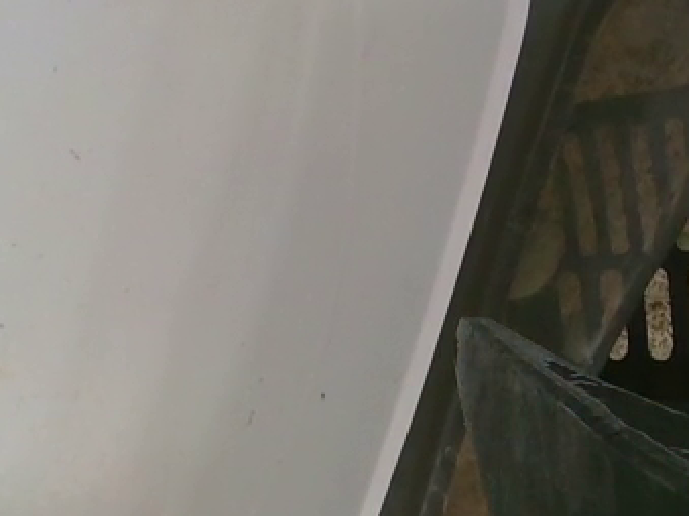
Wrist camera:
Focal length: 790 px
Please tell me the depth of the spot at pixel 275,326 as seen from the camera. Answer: That's 296 mm.
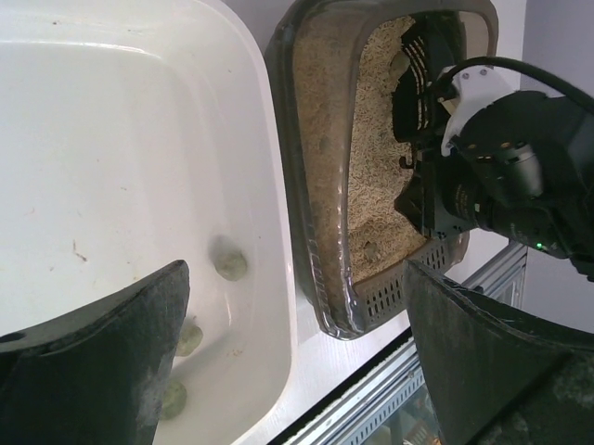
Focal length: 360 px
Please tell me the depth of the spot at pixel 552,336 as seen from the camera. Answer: That's 69 mm.
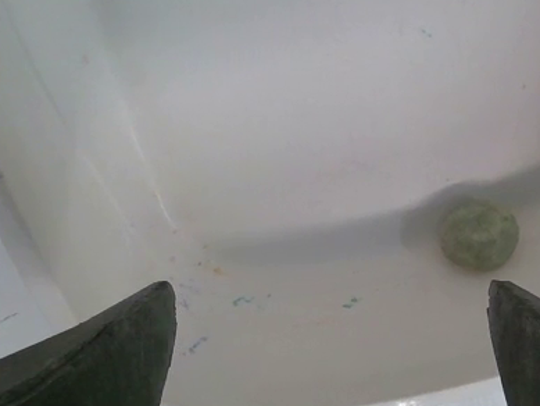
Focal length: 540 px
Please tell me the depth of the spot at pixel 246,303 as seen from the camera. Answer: That's 244 mm.
